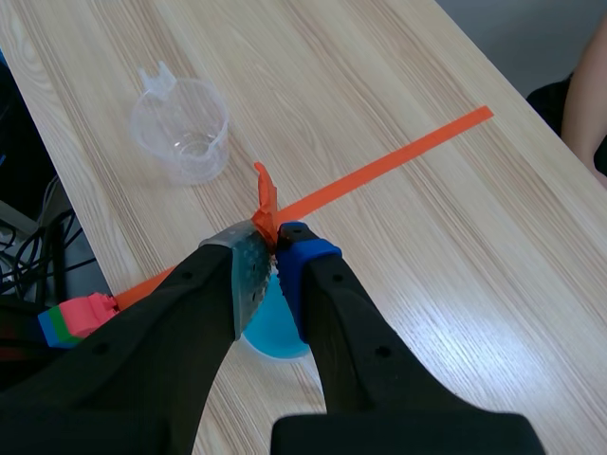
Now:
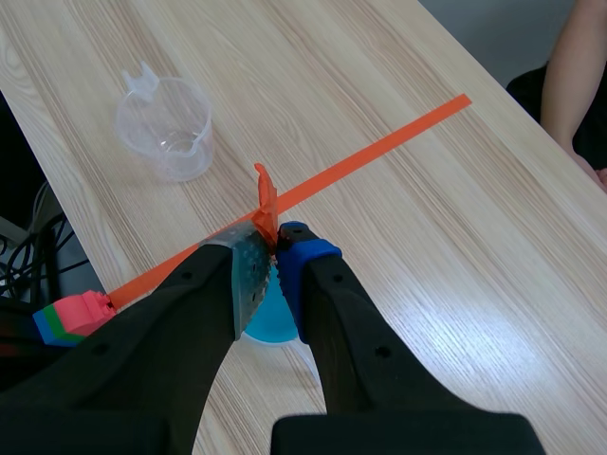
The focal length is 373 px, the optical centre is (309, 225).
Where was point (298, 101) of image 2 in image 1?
[315, 107]
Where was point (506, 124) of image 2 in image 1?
[528, 139]
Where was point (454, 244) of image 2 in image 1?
[470, 260]
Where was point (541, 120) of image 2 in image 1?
[562, 135]
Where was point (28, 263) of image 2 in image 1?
[36, 259]
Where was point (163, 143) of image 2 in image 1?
[177, 144]
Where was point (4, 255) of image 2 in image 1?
[12, 247]
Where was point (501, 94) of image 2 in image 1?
[523, 106]
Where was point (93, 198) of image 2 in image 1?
[104, 198]
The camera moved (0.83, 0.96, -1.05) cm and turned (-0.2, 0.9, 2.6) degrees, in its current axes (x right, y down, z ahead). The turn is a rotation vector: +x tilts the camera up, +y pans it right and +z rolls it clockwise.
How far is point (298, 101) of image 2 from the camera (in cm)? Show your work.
Same point in image 1: (315, 107)
Lens distortion: small
With the camera's turn undone = (315, 107) rotated by (0.2, -0.9, -2.6) degrees = (304, 106)
Parallax in x = 304 - 298 = 6 px, too small to triangulate
Depth ≈ 50.1 cm
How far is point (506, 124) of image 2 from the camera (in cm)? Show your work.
Same point in image 1: (528, 139)
Lens distortion: small
With the camera's turn undone = (528, 139) rotated by (0.2, -0.9, -2.6) degrees = (516, 129)
Parallax in x = 516 - 506 = 10 px
Pixels from centre = 516 - 309 = 207 px
Depth = (focal length · move right - pixels from centre · move ahead) / parallax = (373 · 0.83 - 207 · (-1.05)) / 10 = (309.59 - (-217.35)) / 10 = 526.94 / 10 = 52.7 cm
